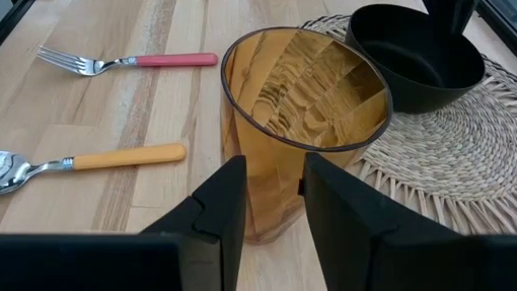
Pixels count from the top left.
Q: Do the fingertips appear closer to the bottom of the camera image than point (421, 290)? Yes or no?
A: No
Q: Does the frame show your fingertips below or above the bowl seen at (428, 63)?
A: Below
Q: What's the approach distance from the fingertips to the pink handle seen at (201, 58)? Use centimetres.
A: 29.4 centimetres
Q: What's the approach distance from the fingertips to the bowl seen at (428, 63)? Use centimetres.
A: 33.3 centimetres
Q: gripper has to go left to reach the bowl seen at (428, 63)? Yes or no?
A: No
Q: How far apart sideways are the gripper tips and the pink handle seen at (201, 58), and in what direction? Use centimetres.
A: 5.7 centimetres to the left
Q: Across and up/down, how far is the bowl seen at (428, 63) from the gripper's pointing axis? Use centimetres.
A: 24.1 centimetres to the right; 3.8 centimetres down
